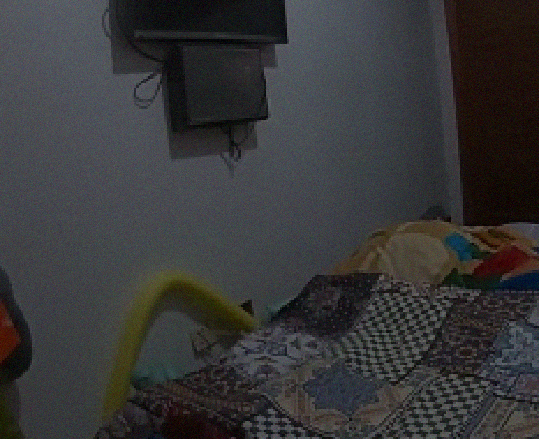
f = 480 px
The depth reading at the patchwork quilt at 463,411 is 0.62 m.
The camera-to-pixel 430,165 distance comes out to 3.06 m.
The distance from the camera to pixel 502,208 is 2.99 m.
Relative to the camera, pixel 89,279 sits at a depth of 1.37 m.
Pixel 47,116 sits 1.28 m from the camera.
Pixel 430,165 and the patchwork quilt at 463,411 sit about 2.63 m from each other.
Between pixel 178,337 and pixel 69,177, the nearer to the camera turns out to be pixel 69,177.
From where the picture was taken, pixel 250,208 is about 1.87 m away.
